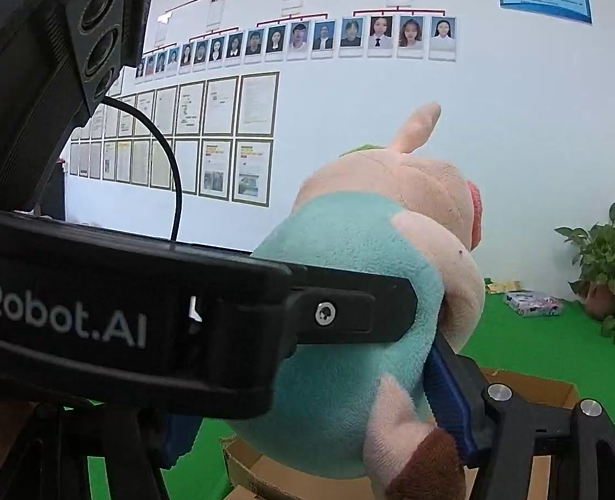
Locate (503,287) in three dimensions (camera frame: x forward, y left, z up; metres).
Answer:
(1.122, -0.731, -0.148)

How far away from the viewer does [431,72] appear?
3.917 feet

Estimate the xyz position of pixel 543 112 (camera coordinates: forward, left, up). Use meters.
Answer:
(0.988, -0.896, 0.514)

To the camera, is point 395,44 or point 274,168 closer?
point 395,44

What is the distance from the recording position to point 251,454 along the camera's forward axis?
41.1 centimetres

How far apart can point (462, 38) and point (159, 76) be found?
202.4 centimetres

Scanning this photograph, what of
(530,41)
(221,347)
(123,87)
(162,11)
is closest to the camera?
(221,347)

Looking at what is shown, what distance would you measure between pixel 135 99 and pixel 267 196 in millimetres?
1580

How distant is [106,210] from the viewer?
2.671m

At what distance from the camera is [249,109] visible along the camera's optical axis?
5.595 feet

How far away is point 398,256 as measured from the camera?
10.7 cm

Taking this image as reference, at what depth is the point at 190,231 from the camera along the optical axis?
210.3 centimetres

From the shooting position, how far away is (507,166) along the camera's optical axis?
111.7 cm

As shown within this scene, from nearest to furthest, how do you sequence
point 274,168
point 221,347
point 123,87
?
1. point 221,347
2. point 274,168
3. point 123,87

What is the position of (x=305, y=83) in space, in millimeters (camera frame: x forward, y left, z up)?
(1510, 16, 804)

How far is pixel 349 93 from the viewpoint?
1404 millimetres

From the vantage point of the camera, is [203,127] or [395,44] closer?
[395,44]

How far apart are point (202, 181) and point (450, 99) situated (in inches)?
57.12

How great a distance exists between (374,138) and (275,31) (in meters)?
0.837

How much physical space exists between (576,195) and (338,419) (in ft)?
4.472

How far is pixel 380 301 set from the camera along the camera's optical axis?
9.6 cm

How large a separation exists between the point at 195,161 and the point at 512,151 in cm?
173.0

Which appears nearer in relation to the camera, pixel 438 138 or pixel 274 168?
pixel 438 138
